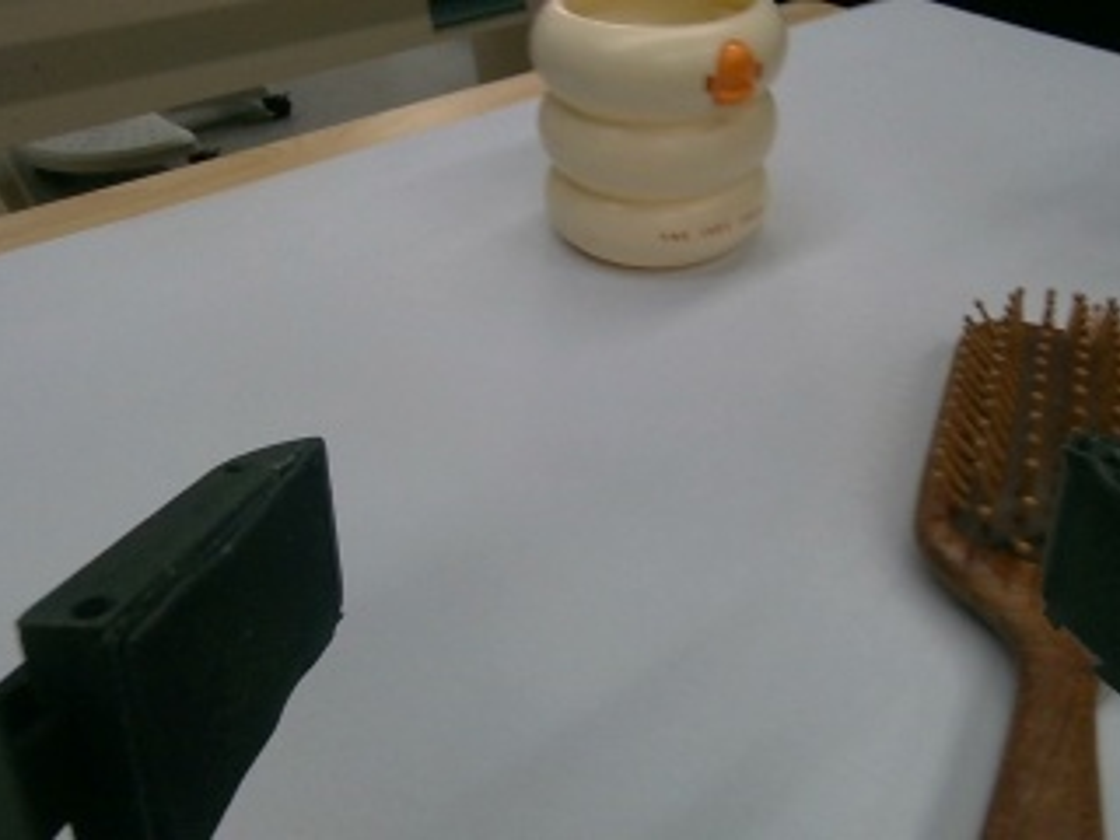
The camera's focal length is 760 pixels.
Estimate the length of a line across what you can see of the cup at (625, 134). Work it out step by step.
Physical size ≈ 9.5 cm
Endpoints: (540, 134), (771, 134)
Apparent size = 771 - 540 = 231 px
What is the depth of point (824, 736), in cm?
18.6
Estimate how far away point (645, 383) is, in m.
0.28
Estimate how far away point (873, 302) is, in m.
0.32
